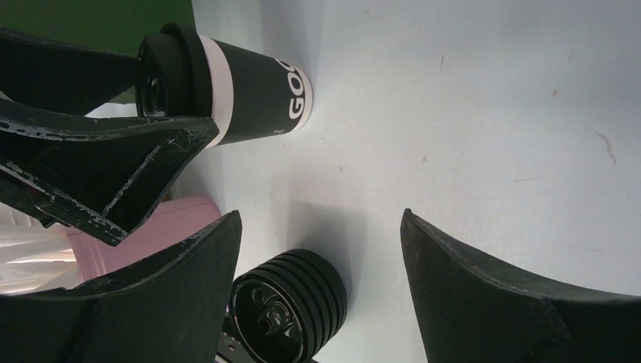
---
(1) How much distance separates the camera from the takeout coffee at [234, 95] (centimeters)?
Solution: 21.2
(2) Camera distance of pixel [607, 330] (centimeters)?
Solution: 4.5
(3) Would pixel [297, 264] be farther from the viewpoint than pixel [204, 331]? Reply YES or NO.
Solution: YES
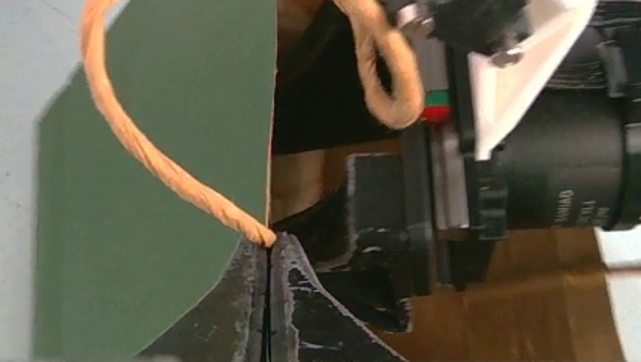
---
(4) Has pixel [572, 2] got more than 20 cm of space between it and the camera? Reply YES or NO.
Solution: NO
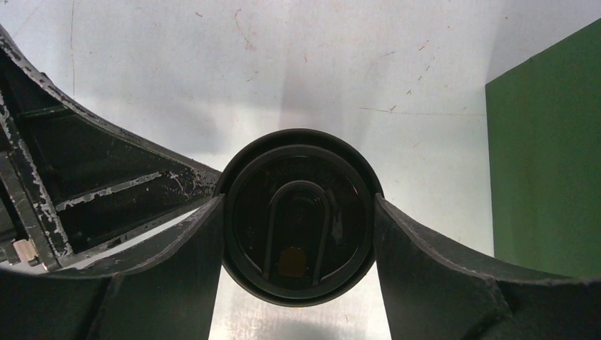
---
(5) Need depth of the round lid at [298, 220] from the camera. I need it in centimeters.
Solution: 14.3
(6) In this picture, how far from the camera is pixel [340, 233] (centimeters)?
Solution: 14.3
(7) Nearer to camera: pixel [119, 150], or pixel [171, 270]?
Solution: pixel [171, 270]
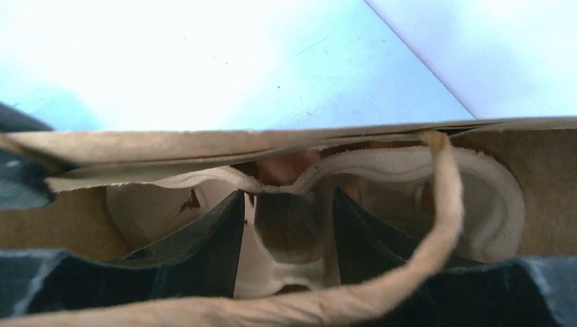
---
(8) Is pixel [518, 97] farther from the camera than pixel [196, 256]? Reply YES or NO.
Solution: YES
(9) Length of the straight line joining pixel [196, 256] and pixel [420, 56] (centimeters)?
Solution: 47.1
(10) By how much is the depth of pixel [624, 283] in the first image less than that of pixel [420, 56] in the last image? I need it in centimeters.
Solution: 26.7
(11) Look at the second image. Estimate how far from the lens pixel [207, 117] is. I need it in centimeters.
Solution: 18.4
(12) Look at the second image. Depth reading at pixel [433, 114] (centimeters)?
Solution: 14.8
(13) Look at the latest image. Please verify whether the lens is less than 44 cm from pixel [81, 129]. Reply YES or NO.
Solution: YES
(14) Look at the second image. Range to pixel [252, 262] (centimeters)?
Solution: 12.2
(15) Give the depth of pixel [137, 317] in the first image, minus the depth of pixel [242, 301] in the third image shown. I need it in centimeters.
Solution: -20.2
